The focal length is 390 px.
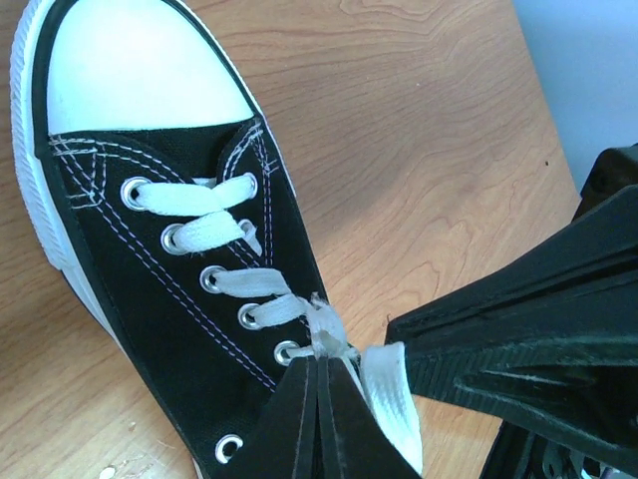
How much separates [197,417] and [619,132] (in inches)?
23.34

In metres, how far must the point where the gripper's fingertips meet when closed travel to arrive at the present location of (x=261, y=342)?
0.038

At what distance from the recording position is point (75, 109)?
0.104 m

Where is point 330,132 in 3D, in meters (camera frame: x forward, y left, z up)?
(0.221, -0.009, 0.062)

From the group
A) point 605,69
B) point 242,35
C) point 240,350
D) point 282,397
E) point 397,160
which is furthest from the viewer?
point 605,69

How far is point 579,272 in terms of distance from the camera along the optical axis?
9.0 cm

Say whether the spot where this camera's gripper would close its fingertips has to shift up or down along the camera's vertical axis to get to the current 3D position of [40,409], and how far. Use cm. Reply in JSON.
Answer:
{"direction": "down", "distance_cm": 1.8}

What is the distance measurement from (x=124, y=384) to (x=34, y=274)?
47 millimetres

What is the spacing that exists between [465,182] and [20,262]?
29.2 cm

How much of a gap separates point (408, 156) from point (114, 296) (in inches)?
8.30

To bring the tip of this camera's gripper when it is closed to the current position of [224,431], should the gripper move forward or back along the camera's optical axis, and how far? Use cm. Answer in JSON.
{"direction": "forward", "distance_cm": 2.6}

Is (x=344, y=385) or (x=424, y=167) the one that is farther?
(x=424, y=167)

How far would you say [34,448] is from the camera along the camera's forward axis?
11.7 cm

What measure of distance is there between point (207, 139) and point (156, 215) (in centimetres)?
3.3

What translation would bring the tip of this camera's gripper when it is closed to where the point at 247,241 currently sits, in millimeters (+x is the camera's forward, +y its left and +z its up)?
(30, 22, 34)

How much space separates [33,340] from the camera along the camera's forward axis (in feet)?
0.396

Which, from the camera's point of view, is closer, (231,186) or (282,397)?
(282,397)

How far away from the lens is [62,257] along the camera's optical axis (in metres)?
0.112

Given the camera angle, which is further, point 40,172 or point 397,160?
point 397,160

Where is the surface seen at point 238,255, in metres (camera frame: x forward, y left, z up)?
(0.122, 0.024, -0.004)

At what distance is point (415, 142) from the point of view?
10.82 inches

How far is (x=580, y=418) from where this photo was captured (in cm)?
10.2

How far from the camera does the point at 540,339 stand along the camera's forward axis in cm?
8.2

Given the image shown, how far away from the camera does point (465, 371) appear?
0.090 m

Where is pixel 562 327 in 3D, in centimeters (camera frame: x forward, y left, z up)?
(8.2, -5.2, -1.8)

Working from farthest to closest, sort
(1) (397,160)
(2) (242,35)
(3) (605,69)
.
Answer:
1. (3) (605,69)
2. (1) (397,160)
3. (2) (242,35)

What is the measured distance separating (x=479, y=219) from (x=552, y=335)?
0.256 metres
